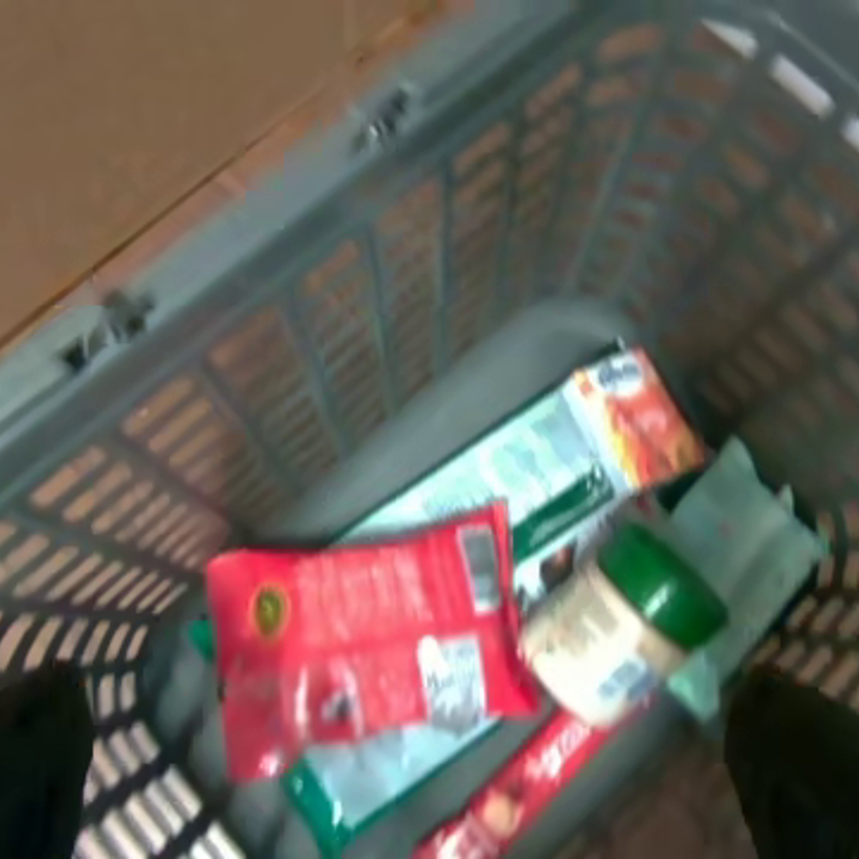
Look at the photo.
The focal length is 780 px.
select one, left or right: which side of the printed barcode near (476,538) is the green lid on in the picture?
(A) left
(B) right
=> (B)
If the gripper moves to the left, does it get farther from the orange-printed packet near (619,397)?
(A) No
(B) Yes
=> (B)
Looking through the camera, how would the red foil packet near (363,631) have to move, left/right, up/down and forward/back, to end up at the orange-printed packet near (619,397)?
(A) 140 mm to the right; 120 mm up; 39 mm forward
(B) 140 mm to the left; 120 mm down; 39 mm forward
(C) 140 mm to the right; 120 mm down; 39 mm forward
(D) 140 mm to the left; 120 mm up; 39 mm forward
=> (A)
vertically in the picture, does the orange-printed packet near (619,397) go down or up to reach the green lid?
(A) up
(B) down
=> (B)
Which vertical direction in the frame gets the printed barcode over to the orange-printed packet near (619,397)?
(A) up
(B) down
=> (A)
